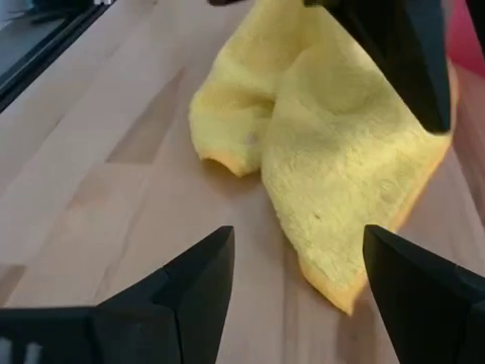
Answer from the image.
Relative to the jaws, the side-to-side position of the yellow towel located at 348,152 is 3.1 cm to the right.
The forward offset of the yellow towel located at 348,152 from the gripper's fingertips along the gripper's pointing direction is 7.3 cm.
